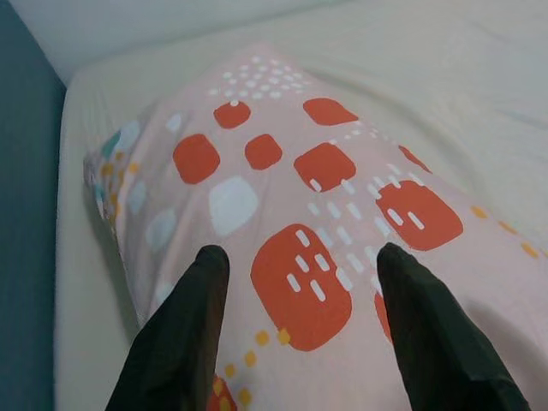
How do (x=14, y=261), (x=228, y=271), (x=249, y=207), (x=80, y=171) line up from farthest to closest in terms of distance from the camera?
(x=80, y=171) → (x=14, y=261) → (x=249, y=207) → (x=228, y=271)

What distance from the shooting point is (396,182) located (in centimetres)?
30.0

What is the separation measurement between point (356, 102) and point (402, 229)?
15.40 inches

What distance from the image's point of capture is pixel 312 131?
1.152 ft

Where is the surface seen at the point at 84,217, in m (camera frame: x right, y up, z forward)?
(-0.282, -0.020, 0.511)

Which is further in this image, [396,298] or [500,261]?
[500,261]

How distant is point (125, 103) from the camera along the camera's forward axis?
0.680 meters

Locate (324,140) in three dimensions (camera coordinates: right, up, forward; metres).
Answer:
(0.046, 0.062, 0.339)

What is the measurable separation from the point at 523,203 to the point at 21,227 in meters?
0.650

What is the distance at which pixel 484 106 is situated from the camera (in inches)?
22.52

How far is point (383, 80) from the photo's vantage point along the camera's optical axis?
642mm

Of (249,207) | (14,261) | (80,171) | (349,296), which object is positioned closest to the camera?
(349,296)

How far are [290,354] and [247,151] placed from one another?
194 mm

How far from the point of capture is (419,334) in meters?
0.077

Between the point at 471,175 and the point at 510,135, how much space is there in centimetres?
11.4

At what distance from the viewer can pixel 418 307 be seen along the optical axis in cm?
7.9

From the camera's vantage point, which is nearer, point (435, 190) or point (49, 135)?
point (435, 190)

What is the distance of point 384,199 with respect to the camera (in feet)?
0.940

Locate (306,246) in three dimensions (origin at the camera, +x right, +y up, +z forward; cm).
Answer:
(2.3, -3.2, 26.9)

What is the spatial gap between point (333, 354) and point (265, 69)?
354 mm

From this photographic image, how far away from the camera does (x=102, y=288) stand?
0.443m

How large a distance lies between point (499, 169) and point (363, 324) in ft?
1.244

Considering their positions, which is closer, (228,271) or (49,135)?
(228,271)
